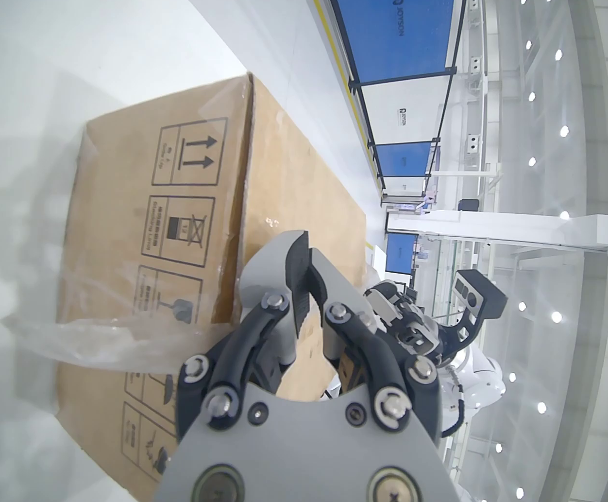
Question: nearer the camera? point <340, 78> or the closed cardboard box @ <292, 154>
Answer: Of point <340, 78> and the closed cardboard box @ <292, 154>, the shallower in depth is the closed cardboard box @ <292, 154>.

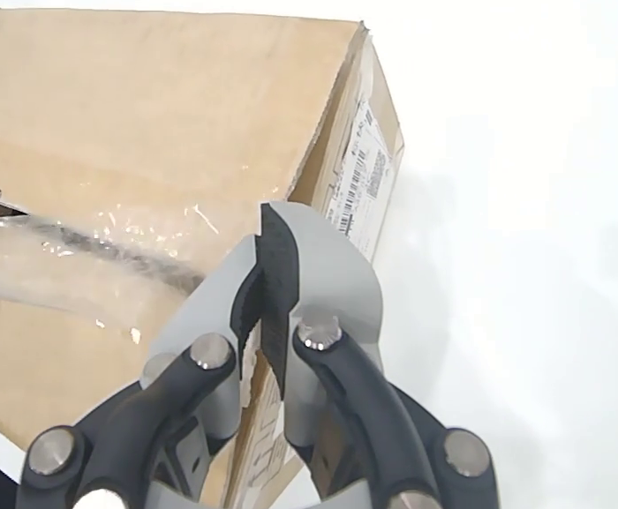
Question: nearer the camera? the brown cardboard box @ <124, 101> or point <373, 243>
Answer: Of the brown cardboard box @ <124, 101> and point <373, 243>, the shallower in depth is the brown cardboard box @ <124, 101>.

